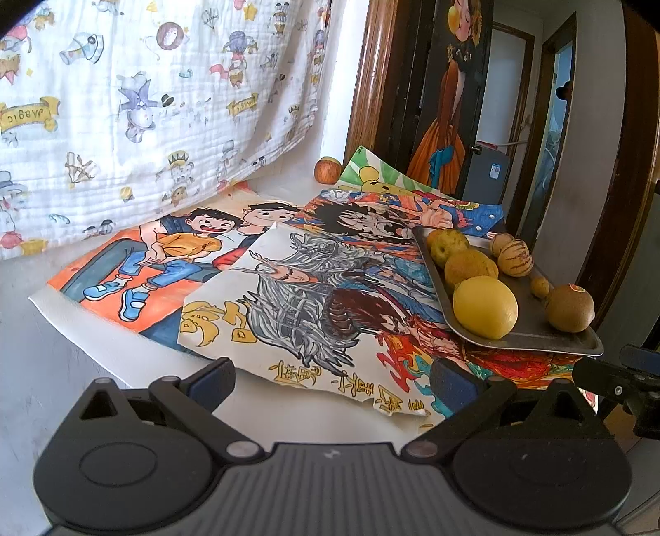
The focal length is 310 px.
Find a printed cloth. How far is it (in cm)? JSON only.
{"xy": [124, 103], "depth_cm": 19.9}
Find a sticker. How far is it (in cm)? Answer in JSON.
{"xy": [576, 288], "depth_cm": 25.6}
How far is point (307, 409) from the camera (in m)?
0.16
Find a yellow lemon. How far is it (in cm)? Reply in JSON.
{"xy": [485, 306], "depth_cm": 22.7}
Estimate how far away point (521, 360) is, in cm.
22.4
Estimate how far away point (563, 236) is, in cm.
119.1
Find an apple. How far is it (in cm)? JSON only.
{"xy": [327, 170], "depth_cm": 67.1}
